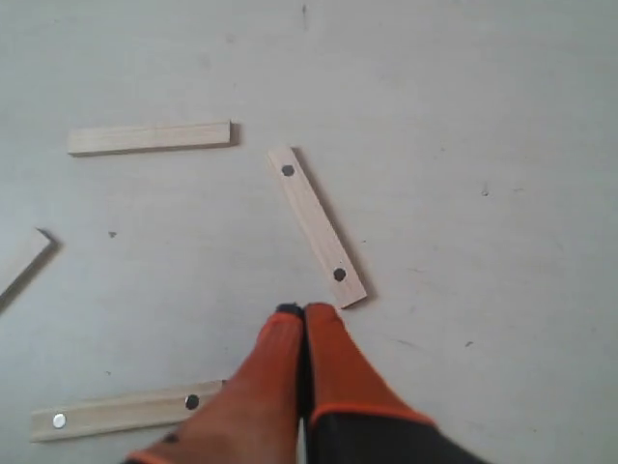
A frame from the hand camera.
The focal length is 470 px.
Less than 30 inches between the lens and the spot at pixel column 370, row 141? Yes
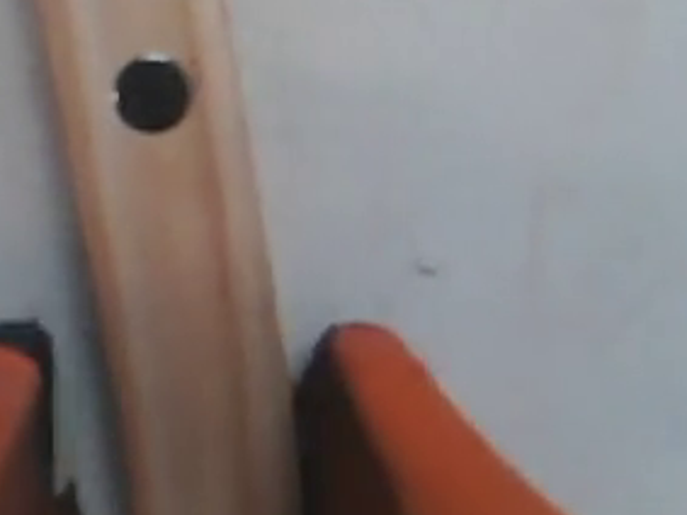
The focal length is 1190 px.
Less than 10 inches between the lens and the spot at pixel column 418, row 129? Yes
